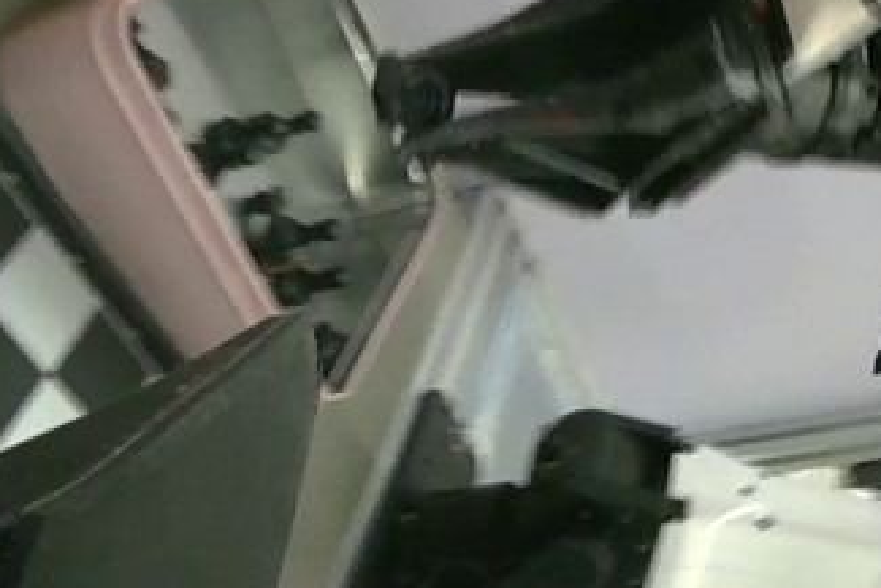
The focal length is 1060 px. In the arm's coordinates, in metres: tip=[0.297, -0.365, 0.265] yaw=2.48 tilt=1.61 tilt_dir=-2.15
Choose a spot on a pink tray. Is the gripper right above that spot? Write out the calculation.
Pink tray: at (71, 82)
Where the gripper would land: left of the image
Offset right in the image ≈ 0.031 m
Offset up in the image ≈ 0.194 m
Image right, in the arm's axes = (cos(yaw), sin(yaw)) = (cos(2.48), sin(2.48)) = (-0.789, 0.614)
Image up, in the arm's axes = (-sin(yaw), cos(yaw)) = (-0.614, -0.789)
Move = offset right × image right + offset up × image up = 0.031 × (-0.789, 0.614) + 0.194 × (-0.614, -0.789) = (-0.144, -0.134) m
Target = tip + move = (0.297, -0.365) + (-0.144, -0.134) = (0.153, -0.499) m
Length of the move = √((-0.144)² + (-0.134)²) = 0.197 m
Lined up (within 0.02 m)? 0.197 ≥ 0.02, so no
